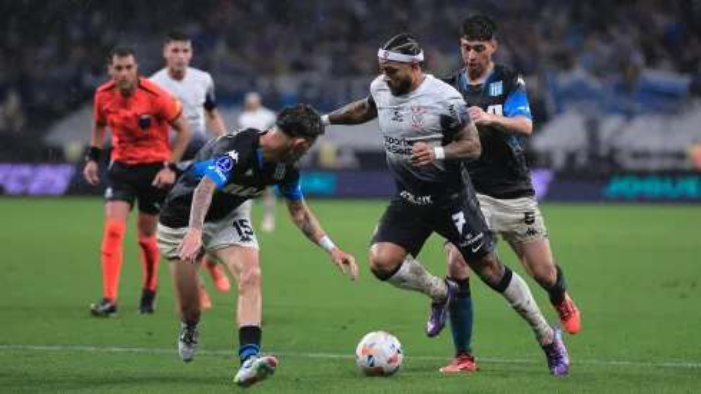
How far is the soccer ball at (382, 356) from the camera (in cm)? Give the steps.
Endpoints: (355, 353), (403, 353)
Actual span ≈ 31.3 cm
Span in pixels = 403 − 355 = 48 px
Focal length ≈ 2530 px
Distance = focal length × actual span / span in pixels = 2530 × 31.3 / 48 = 1649.8 cm
